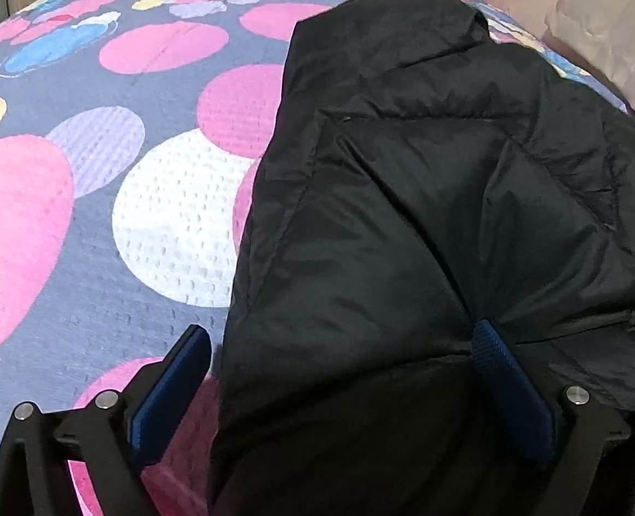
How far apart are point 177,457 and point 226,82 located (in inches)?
9.43

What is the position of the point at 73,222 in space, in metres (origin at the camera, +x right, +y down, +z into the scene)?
(-0.127, -0.016, 0.141)

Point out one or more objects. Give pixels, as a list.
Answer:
- bedspread (13,239)
- black puffer jacket (451,190)

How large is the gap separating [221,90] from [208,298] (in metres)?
0.161

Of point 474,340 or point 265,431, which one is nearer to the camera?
point 265,431

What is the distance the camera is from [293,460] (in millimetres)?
77

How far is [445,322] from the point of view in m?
0.108

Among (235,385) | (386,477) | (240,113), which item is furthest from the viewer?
(240,113)

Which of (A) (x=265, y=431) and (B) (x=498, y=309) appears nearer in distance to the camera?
(A) (x=265, y=431)

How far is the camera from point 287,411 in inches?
3.49

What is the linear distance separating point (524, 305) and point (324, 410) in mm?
87

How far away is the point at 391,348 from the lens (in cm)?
10.0

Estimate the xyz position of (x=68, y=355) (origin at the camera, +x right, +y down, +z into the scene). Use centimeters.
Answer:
(-10.3, 4.2, 10.7)

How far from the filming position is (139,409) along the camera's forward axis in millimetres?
68

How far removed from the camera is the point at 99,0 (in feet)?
1.190

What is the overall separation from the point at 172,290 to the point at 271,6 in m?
0.403

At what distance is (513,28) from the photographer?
64.6 cm

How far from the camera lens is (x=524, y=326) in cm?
11.4
